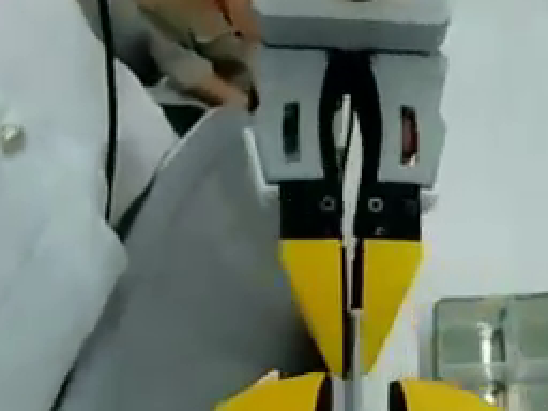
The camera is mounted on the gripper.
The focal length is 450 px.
Find the real distance, not the image one, between the spot at x=499, y=82 and the spot at x=519, y=9.
19.9 centimetres
For the log: distance between the spot at x=302, y=159 and the spot at x=442, y=257?
25.2 centimetres
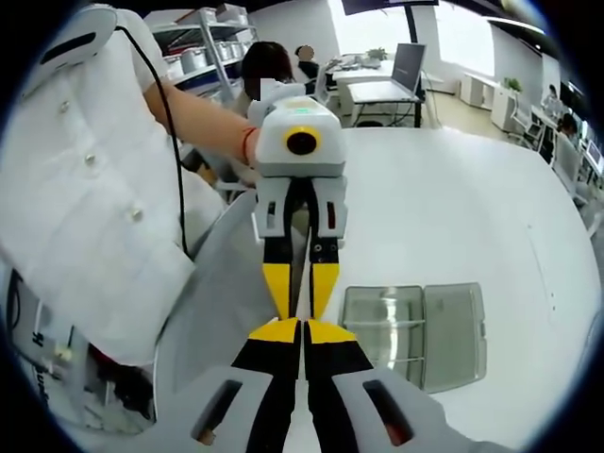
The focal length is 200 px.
Find the real distance, not the image one, between the spot at x=402, y=133 and the spot at x=387, y=347.
66.9 centimetres
For the log: distance between the spot at x=138, y=289 and the spot at x=300, y=402?
26.2 centimetres
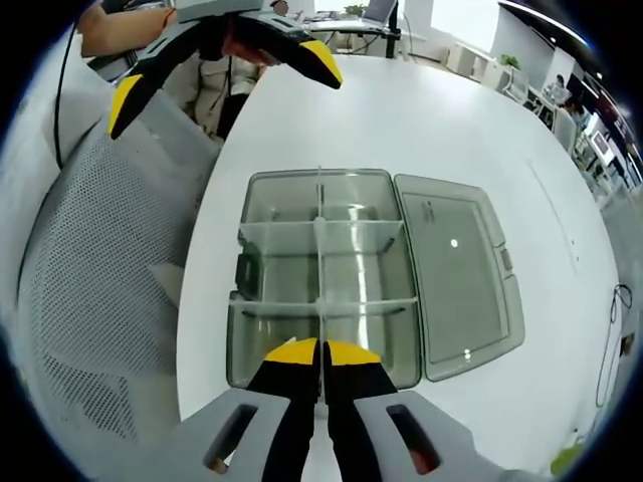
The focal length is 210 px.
Find the real distance, not the image one, between the spot at x=438, y=341 and the spot at x=280, y=363.
10.8 centimetres
For the log: distance between the spot at x=305, y=207 and the spot at x=221, y=327?
13.3 centimetres
